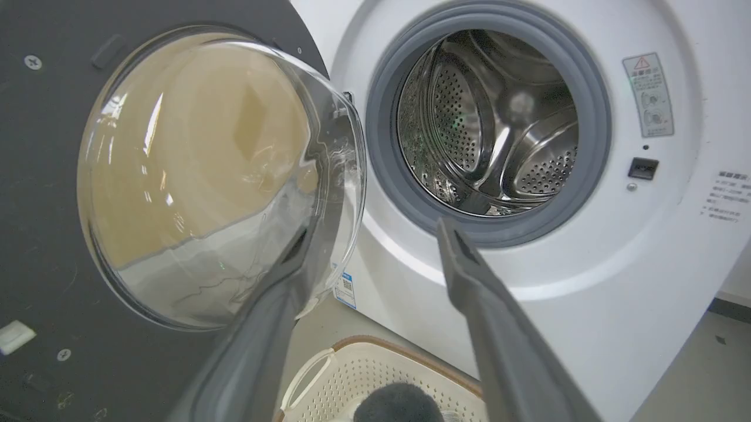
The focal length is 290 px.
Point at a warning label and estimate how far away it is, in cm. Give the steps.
Location: (642, 65)
Edges: (640, 56), (661, 136)
Span in the image = sqrt((661 - 640)^2 + (136 - 56)^2) = 83 px
Physical span ≈ 7.9 cm
Depth = focal length * physical span / span in the image = 290 * 7.9 / 83 = 27.6 cm
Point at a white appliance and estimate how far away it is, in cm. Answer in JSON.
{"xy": [614, 279], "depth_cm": 33.3}
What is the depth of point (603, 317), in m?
0.358
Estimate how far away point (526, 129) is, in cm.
67.2
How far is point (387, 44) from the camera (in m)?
0.411
